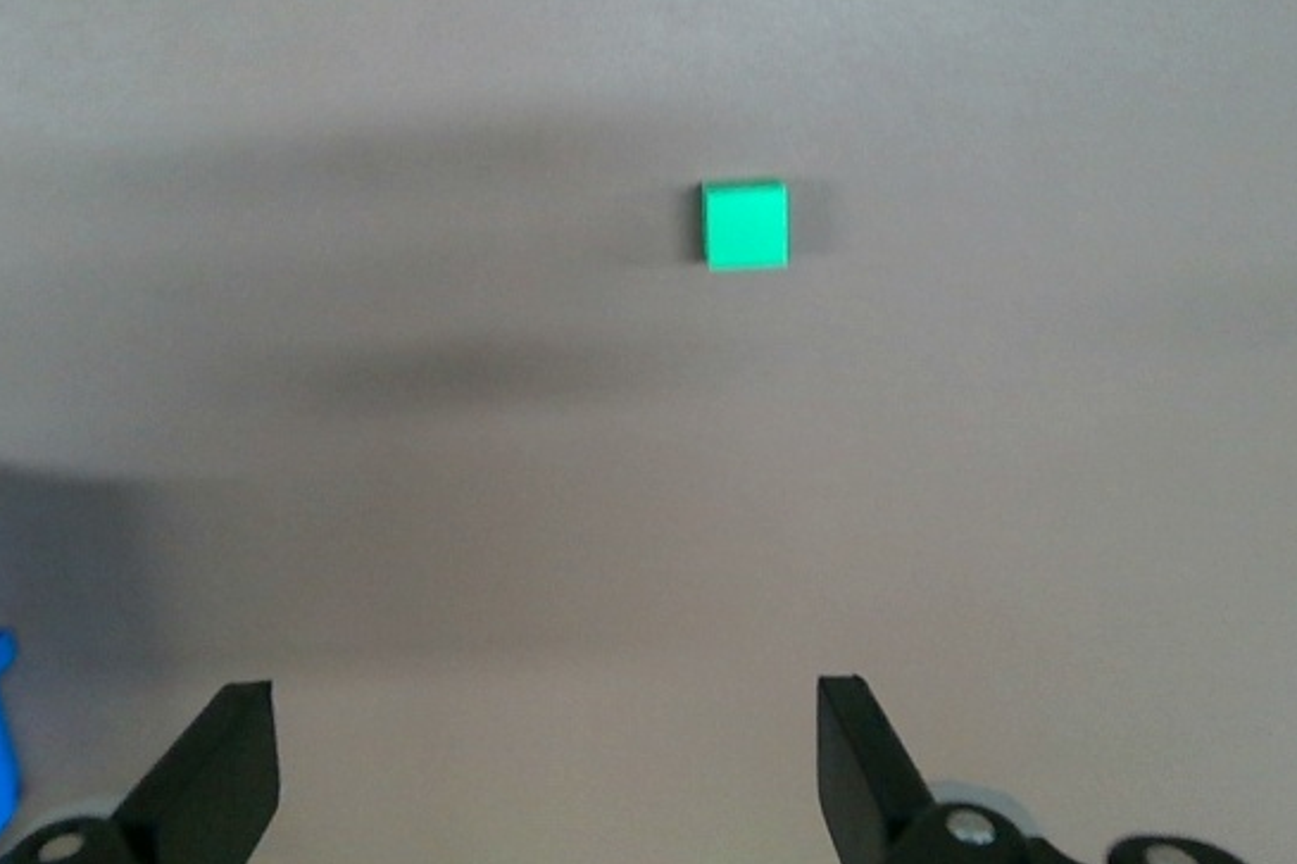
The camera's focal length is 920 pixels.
The small green cube at x=748, y=224 is roughly 4 cm across.
Looking through the camera, the small green cube at x=748, y=224 is about 41 cm away.
